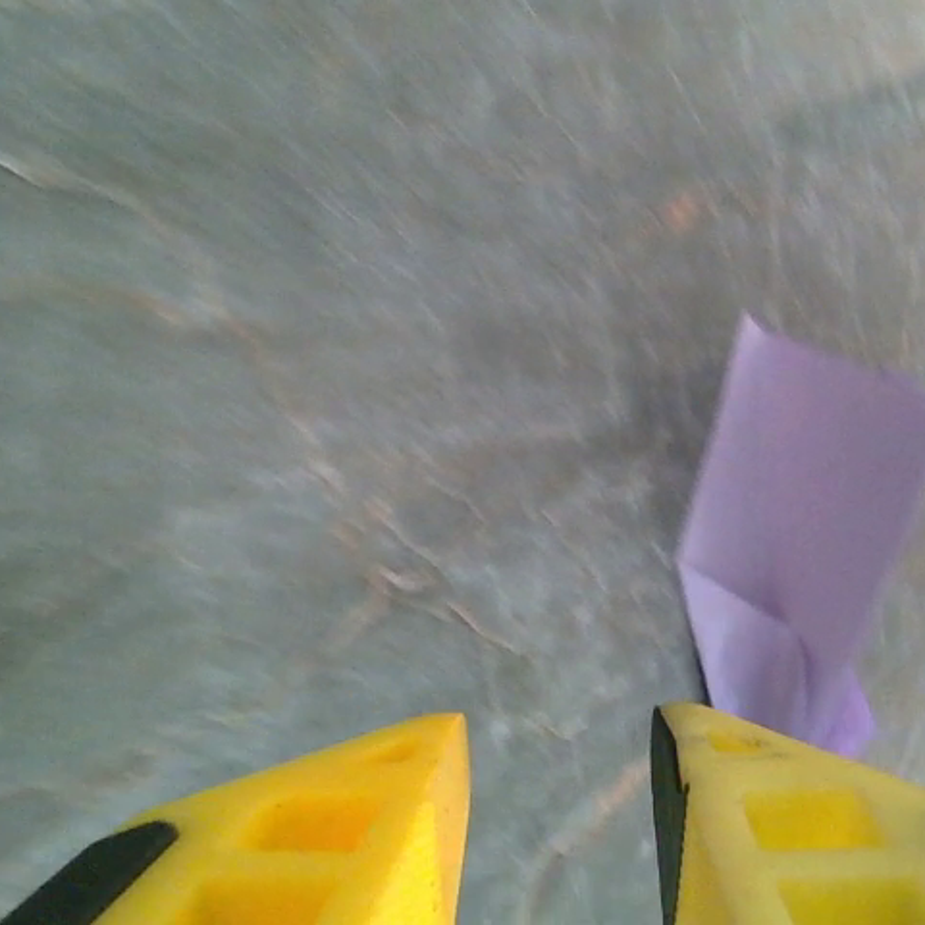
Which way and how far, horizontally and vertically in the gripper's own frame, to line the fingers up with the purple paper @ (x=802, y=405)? Move 8.5 centimetres to the right and 2.6 centimetres down.
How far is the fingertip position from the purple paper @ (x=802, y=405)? About 20.2 centimetres from the purple paper @ (x=802, y=405).
